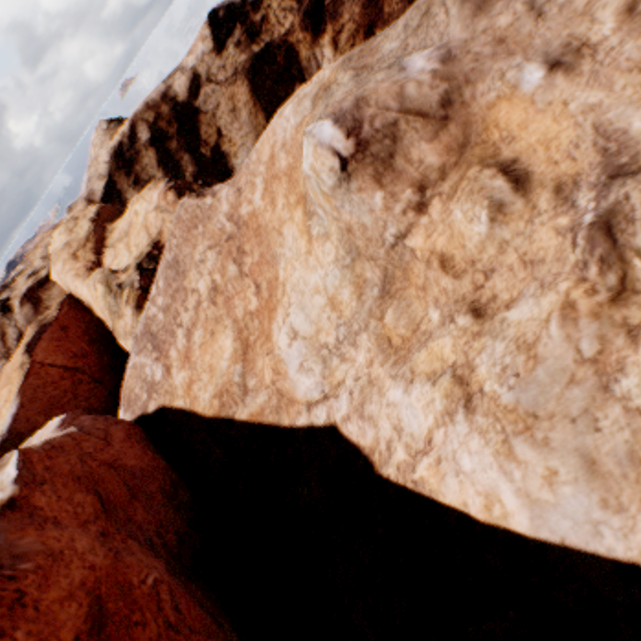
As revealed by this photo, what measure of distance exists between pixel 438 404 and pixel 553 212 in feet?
15.1

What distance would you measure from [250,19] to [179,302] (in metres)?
29.8

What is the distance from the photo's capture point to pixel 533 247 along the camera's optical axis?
1188cm

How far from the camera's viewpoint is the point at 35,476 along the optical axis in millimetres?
14586

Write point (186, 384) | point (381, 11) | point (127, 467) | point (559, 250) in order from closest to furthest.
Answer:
point (559, 250), point (127, 467), point (186, 384), point (381, 11)

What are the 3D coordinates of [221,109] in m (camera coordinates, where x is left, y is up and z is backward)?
(7.22, 15.53, -45.21)

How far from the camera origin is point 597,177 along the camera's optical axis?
1114cm

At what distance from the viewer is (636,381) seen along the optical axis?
362 inches

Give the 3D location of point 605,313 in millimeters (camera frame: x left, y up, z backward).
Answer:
(-5056, 116, -10149)

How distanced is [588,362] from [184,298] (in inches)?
618

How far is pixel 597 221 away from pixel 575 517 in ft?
17.2

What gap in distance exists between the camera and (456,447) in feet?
38.0

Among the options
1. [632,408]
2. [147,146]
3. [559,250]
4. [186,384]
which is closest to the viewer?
[632,408]

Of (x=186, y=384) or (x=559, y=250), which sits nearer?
(x=559, y=250)

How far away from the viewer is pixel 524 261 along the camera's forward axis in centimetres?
1203

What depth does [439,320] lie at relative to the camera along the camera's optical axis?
13616 millimetres

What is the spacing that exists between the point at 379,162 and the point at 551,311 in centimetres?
613

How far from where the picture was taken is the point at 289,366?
17.8 metres

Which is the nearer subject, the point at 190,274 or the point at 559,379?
the point at 559,379

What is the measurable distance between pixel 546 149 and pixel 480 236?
2.25 meters

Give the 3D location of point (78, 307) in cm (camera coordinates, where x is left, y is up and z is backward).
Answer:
(1446, 66, -3636)

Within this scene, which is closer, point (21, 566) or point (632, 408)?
point (632, 408)

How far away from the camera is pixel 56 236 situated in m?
41.9
